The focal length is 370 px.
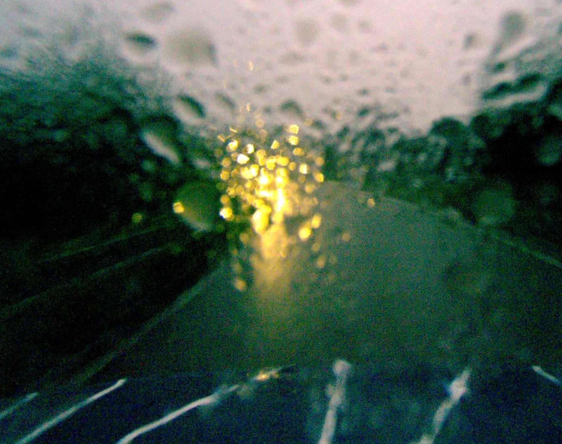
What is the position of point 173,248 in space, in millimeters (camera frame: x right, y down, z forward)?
(-1890, 446, 7365)

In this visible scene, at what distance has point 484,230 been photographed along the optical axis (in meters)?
9.61

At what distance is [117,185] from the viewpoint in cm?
2253

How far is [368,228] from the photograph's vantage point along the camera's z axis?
11.7 metres

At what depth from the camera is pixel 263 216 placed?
1499cm

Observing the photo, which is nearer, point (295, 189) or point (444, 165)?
point (295, 189)

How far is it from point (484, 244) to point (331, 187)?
23.8 meters

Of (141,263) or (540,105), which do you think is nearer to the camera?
(141,263)

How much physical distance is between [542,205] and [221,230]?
513 inches

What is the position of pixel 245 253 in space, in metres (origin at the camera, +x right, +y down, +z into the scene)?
(-0.72, 0.66, 8.68)

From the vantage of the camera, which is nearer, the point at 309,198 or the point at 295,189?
the point at 309,198

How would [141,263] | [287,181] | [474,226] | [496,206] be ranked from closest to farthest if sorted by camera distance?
[141,263], [474,226], [496,206], [287,181]

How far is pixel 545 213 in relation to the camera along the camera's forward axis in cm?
1337

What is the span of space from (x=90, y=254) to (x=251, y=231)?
4644 mm

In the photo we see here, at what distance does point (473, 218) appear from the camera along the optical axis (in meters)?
12.0

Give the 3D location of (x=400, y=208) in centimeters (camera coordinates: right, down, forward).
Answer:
(550, -61, 1655)

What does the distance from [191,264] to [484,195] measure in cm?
1822

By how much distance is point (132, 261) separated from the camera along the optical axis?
594 centimetres

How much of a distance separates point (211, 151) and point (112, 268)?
104 ft

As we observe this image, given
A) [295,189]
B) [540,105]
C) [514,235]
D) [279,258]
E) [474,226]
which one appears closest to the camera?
[279,258]

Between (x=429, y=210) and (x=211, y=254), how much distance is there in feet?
32.1

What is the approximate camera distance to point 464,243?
832cm

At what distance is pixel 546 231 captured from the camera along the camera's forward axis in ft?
31.8
